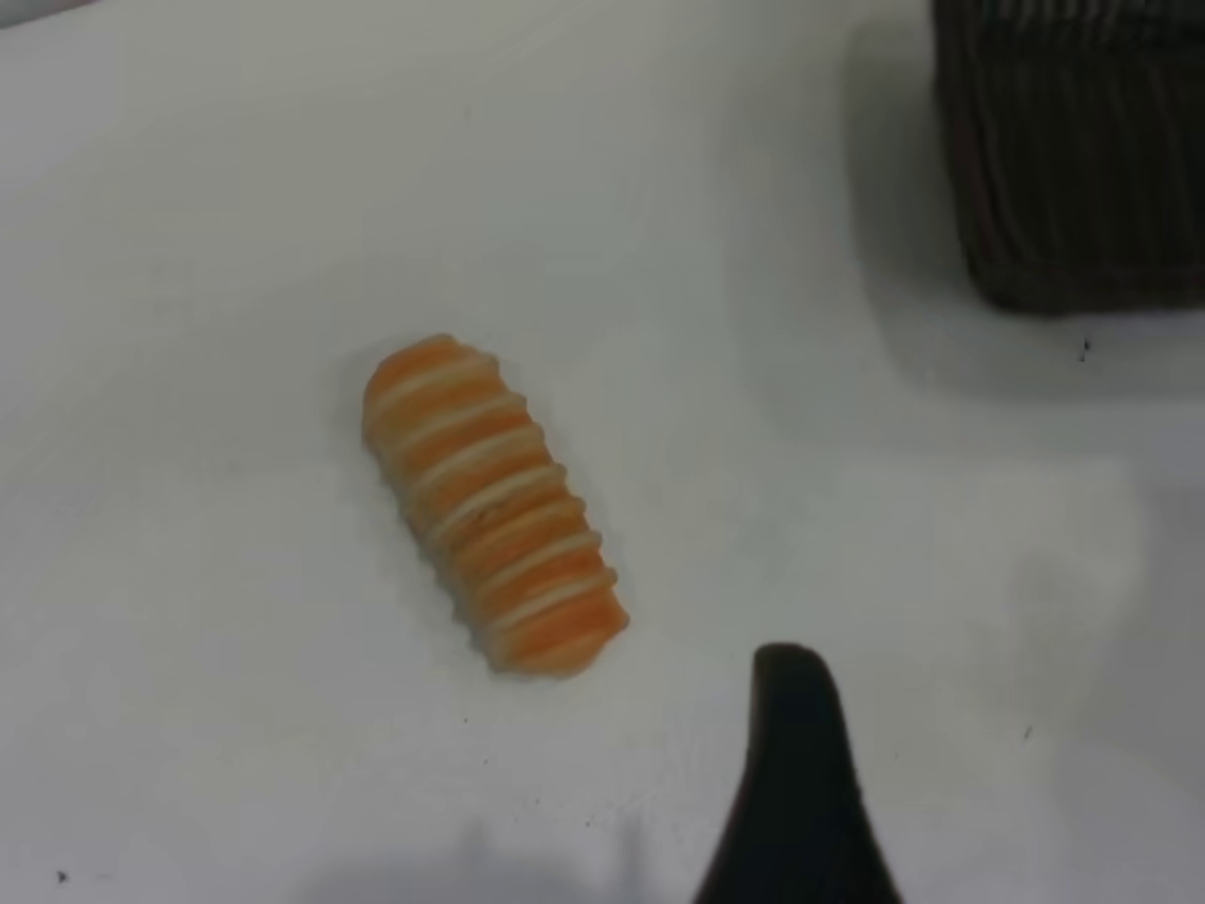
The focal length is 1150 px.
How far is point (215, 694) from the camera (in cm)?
44.6
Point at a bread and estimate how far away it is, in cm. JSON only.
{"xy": [494, 505], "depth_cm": 43.9}
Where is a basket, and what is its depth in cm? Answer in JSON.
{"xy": [1083, 159], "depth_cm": 55.8}
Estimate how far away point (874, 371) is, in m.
0.521
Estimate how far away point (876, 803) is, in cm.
45.9
